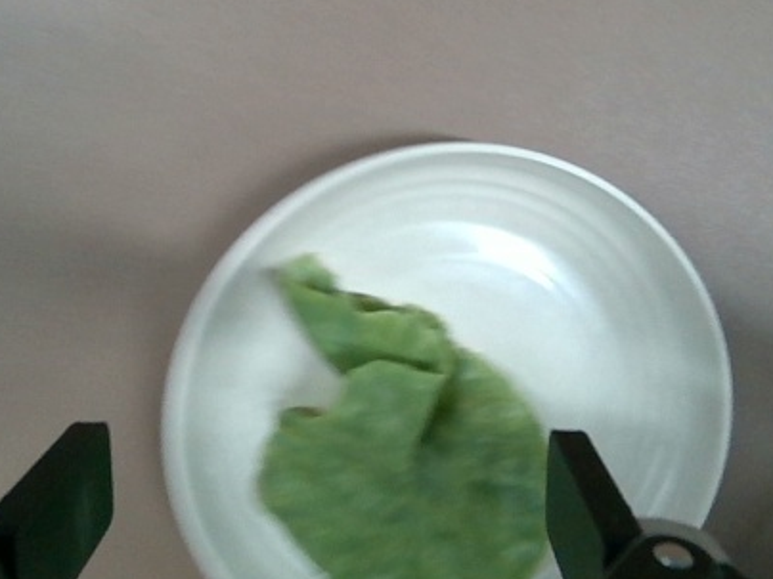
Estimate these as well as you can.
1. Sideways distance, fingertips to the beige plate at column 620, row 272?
Just about 9.7 cm to the right.
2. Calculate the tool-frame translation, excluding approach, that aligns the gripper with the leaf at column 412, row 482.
Go 2.3 cm to the right and 5.3 cm down.
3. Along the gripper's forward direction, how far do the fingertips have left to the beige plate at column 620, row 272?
That'd be 10.2 cm.
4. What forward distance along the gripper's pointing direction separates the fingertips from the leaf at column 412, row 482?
The leaf at column 412, row 482: 9.5 cm.
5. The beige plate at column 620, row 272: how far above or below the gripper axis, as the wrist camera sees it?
Just 2.2 cm up.
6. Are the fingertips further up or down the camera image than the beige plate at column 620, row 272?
The fingertips are further down in the camera image.
